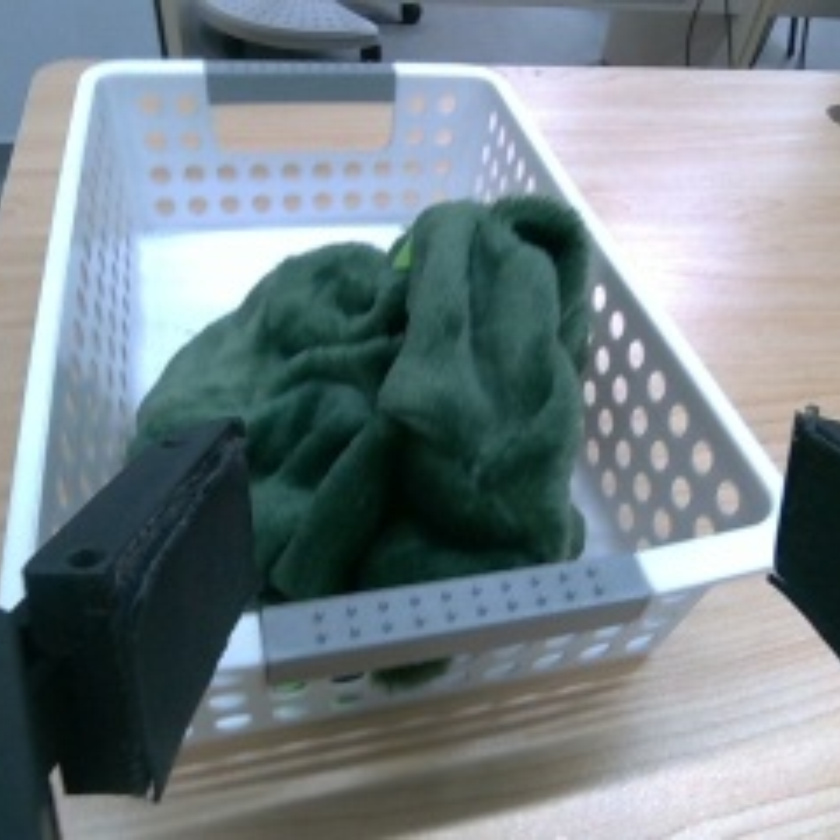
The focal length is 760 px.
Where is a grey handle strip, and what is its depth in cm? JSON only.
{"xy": [404, 624], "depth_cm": 15.0}
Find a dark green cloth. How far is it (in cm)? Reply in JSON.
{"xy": [428, 453], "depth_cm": 17.5}
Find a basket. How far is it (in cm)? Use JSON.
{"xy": [239, 166], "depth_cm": 33.6}
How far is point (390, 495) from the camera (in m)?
0.186
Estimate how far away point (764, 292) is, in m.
0.375
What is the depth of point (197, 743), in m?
0.202
